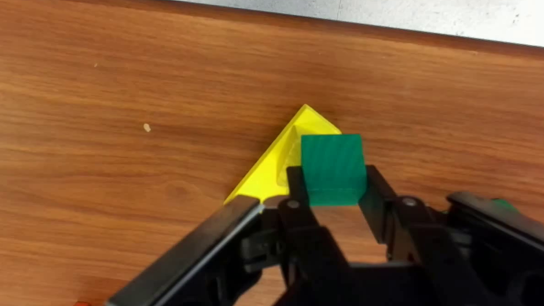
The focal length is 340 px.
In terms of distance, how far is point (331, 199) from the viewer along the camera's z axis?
0.16 metres

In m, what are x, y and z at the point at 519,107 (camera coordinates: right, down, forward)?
(0.166, -0.031, 0.222)

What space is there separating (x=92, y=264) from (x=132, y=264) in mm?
34

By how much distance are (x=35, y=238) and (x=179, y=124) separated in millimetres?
158

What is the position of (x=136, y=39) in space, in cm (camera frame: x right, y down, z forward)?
(-8.7, -7.3, 22.0)

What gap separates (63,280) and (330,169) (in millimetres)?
259

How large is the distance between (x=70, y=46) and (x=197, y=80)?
84mm

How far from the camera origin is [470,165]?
23.7 cm

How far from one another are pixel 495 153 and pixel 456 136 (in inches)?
1.25

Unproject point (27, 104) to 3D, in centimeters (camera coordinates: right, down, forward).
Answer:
(-17.0, -3.4, 23.8)

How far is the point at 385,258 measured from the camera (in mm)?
258

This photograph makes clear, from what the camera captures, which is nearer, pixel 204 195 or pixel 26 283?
pixel 204 195

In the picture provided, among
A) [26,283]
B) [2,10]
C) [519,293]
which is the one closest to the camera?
[519,293]

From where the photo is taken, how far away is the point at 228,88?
0.746ft

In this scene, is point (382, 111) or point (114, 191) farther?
point (114, 191)

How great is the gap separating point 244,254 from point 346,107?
143 millimetres

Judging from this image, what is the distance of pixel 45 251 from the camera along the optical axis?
27.9cm

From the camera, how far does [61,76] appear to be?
0.757 ft

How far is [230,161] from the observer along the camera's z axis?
24.4 centimetres

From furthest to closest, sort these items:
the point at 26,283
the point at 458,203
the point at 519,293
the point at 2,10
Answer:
the point at 26,283 → the point at 2,10 → the point at 458,203 → the point at 519,293

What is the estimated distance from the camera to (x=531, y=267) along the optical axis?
0.10 meters

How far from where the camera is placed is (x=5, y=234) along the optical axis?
274mm

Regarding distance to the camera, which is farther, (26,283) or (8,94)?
(26,283)
